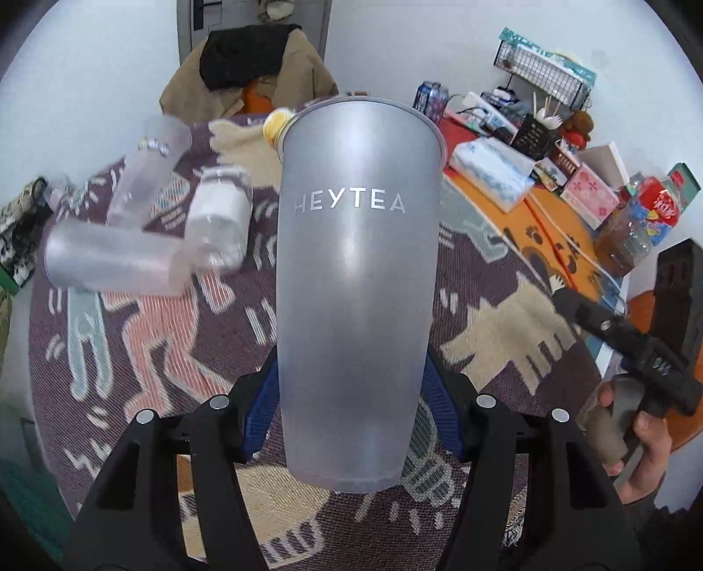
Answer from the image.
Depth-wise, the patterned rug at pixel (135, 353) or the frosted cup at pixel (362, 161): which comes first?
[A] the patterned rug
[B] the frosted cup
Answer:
B
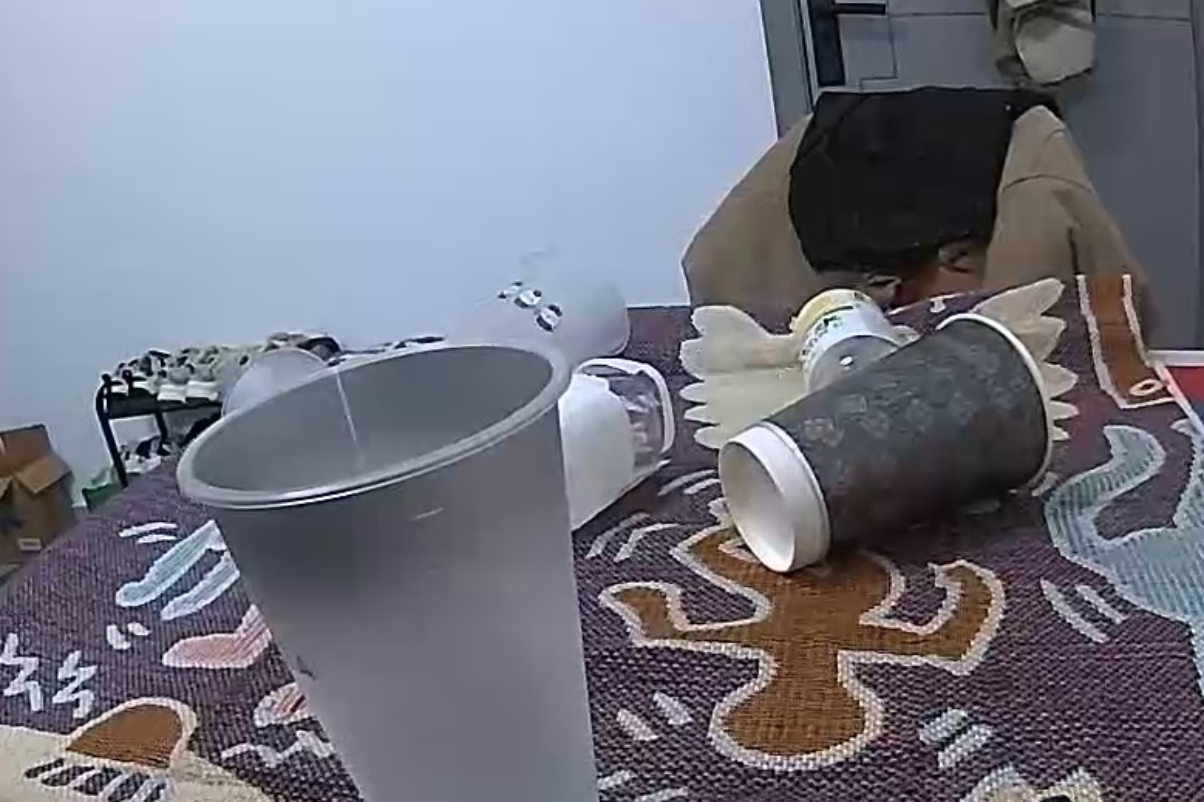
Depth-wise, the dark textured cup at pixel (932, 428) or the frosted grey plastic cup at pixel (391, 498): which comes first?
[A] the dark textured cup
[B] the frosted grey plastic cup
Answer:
B
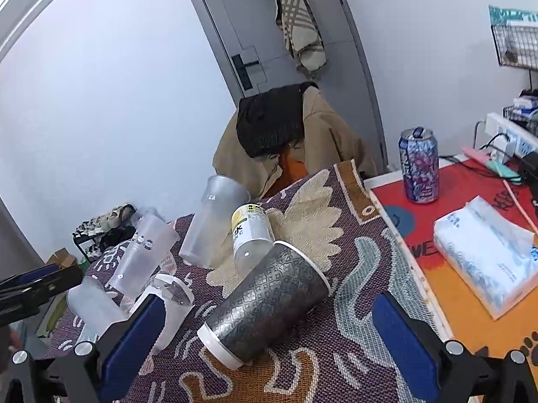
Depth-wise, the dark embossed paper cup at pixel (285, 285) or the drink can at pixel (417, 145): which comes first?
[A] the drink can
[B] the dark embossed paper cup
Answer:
B
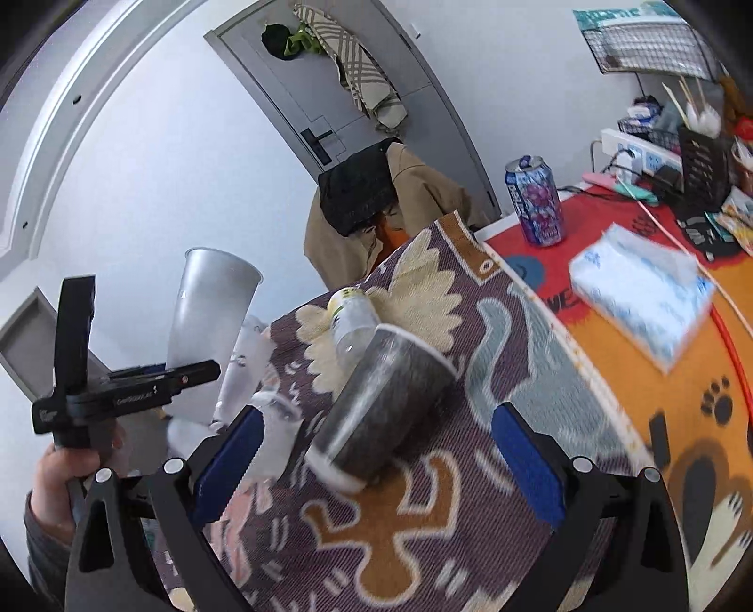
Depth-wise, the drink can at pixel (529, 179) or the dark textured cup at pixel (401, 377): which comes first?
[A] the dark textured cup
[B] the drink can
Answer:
A
